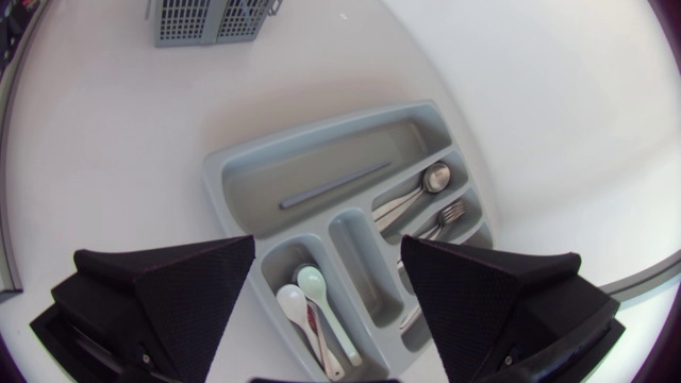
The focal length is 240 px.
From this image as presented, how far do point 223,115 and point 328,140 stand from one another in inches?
4.86

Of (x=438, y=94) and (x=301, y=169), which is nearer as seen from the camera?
(x=301, y=169)

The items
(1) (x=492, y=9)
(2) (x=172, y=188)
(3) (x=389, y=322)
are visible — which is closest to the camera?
(2) (x=172, y=188)

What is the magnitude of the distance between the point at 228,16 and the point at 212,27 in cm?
2.3

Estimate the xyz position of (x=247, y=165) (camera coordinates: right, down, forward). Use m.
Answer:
(-0.079, -0.013, 0.219)

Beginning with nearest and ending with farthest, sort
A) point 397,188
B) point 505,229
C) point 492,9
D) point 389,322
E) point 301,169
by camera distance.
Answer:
point 389,322, point 301,169, point 397,188, point 492,9, point 505,229

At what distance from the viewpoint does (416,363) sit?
25.1 centimetres

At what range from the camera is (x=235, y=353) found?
0.532 ft

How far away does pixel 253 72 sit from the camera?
26.9 cm

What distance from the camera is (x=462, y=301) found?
0.062 metres

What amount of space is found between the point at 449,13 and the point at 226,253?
2.399ft

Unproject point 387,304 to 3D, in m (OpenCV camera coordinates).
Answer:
(0.060, 0.131, 0.224)

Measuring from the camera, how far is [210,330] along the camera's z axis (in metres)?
0.066

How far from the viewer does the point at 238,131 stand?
0.236 m

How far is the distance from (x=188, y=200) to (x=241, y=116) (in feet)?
0.348

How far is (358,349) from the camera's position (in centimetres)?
20.8

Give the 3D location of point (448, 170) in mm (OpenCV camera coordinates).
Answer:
(194, -14, 366)

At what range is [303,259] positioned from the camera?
21.8 centimetres

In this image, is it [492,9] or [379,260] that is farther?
[492,9]

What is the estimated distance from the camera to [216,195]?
0.175 meters

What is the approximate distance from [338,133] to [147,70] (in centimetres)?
24.3

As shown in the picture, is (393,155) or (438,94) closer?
(393,155)

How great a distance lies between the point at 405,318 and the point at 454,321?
0.616 ft
